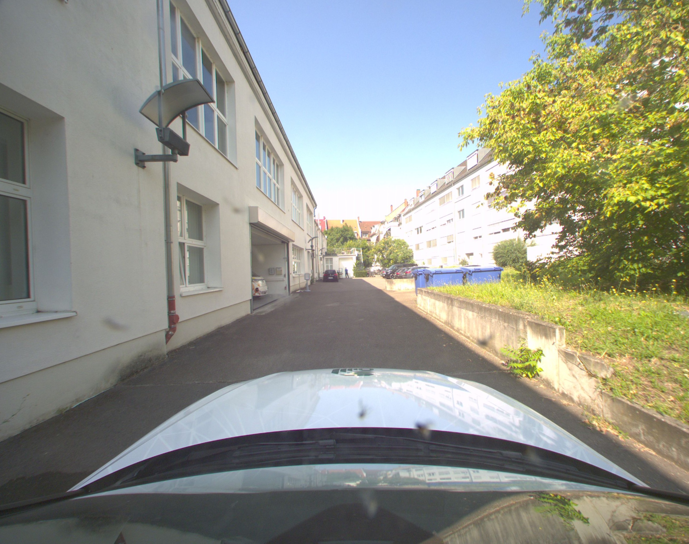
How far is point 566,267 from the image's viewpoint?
5746 millimetres

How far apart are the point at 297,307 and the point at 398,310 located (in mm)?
4529

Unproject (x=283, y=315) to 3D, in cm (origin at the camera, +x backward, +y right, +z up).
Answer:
(-904, -230, -156)

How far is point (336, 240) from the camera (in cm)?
7435

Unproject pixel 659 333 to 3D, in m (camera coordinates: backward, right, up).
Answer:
(-2.90, 3.48, -0.70)

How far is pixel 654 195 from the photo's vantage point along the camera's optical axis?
388cm

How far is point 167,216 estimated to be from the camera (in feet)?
15.4

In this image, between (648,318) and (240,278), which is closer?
(648,318)

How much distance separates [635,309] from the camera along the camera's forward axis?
3.69m

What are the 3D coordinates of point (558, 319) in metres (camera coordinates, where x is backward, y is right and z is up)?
(-3.50, 2.84, -0.66)

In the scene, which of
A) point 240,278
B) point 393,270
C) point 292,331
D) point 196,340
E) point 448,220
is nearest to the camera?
point 196,340

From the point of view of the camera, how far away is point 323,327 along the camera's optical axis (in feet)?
22.7

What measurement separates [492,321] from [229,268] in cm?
671

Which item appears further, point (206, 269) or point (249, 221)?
point (249, 221)

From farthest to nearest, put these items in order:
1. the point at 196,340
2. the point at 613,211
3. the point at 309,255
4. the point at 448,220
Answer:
1. the point at 448,220
2. the point at 309,255
3. the point at 196,340
4. the point at 613,211

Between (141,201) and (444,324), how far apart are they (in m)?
6.68

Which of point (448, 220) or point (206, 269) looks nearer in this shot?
point (206, 269)

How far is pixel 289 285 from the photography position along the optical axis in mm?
15551

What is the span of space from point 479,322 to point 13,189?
6.94m

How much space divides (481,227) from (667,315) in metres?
30.0

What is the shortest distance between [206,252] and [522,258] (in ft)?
66.9

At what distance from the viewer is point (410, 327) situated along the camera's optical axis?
6.46 metres

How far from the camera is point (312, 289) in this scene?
19.7m
